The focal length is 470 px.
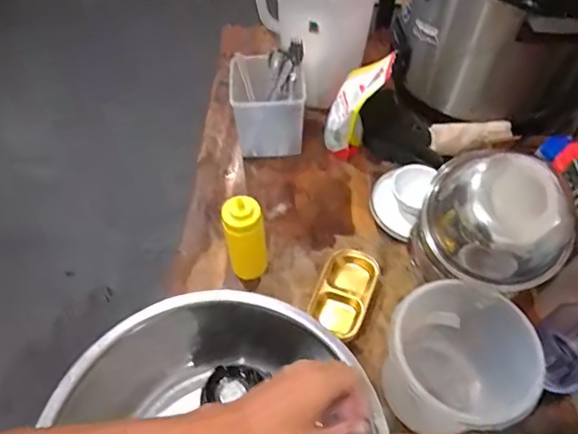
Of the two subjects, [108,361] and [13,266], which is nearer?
[108,361]

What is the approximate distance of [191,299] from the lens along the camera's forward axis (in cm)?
62.7

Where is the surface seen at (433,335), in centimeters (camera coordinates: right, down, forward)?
(22.1, 18.1, 72.5)

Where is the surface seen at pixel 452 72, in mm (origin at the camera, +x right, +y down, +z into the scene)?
(345, -306, 1006)

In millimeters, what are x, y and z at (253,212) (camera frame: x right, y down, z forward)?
(-50, -6, 678)

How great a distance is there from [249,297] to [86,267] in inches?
49.08

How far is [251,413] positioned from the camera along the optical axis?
0.43 metres

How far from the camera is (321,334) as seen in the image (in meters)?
0.58

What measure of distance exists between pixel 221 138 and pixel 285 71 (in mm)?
233

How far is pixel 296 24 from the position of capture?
0.91m

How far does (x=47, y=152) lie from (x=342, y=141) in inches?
51.45

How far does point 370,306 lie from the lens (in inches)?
29.36

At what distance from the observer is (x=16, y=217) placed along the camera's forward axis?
1.76 metres

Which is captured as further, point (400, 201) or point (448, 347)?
point (400, 201)

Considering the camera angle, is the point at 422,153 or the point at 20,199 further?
the point at 20,199

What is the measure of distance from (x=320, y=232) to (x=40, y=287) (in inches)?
53.25

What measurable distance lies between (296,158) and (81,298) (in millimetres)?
1093

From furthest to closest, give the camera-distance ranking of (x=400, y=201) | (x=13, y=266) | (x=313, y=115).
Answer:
(x=13, y=266) → (x=313, y=115) → (x=400, y=201)

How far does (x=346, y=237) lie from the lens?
2.772 feet

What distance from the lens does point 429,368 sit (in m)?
0.72

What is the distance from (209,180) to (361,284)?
0.36 m

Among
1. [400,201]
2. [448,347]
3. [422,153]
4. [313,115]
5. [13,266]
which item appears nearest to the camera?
[448,347]

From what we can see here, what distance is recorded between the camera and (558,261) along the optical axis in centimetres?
59.0
